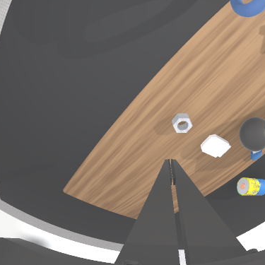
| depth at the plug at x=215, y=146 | 19.8 cm |
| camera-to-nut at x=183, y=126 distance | 18.5 cm |
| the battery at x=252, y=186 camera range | 23.0 cm |
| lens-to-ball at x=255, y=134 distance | 15.1 cm |
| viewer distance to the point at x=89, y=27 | 13.0 cm |
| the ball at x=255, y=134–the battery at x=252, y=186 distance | 14.1 cm |
